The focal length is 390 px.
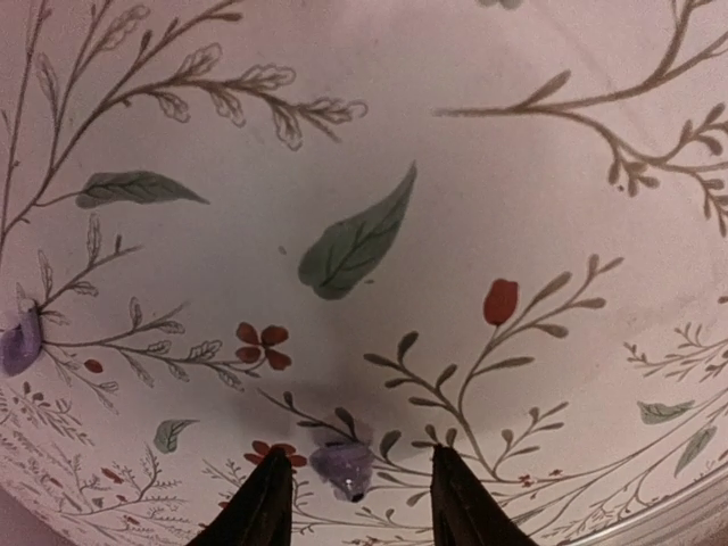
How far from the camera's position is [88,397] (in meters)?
0.107

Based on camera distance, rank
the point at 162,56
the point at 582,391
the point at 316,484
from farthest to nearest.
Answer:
the point at 316,484, the point at 582,391, the point at 162,56

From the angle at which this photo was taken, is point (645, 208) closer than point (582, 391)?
Yes

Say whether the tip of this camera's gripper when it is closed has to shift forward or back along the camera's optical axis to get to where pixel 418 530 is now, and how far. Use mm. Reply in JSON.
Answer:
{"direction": "forward", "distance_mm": 34}

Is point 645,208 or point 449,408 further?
point 449,408

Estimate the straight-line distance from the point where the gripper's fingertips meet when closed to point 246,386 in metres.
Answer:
0.037

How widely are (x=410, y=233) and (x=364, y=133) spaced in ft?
0.066

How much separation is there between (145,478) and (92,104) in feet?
0.474

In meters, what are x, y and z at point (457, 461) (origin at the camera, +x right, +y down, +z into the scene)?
(0.023, 0.046, 0.083)

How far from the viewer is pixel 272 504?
7.1 cm

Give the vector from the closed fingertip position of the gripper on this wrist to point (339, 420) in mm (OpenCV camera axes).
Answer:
(-6, -12, 4)

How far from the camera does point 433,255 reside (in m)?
0.073

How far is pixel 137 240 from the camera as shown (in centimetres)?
7.7

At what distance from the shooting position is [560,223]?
6.8 centimetres

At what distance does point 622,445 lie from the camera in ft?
0.325

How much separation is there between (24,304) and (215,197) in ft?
0.263

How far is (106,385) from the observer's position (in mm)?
102

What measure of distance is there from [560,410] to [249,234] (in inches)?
3.55

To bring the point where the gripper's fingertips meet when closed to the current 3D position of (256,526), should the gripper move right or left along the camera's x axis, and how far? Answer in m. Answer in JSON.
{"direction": "left", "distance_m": 0.020}

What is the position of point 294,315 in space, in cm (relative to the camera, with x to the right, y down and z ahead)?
(-1.4, 1.0, 8.2)

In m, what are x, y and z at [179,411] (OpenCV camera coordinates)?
(-0.055, 0.043, 0.103)

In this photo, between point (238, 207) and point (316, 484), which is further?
point (316, 484)

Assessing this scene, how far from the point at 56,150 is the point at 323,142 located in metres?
0.064

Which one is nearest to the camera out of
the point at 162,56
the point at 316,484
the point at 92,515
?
the point at 162,56

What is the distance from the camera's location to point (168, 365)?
9.4 cm

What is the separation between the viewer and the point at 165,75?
0.197 ft

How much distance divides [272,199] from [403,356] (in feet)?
0.145
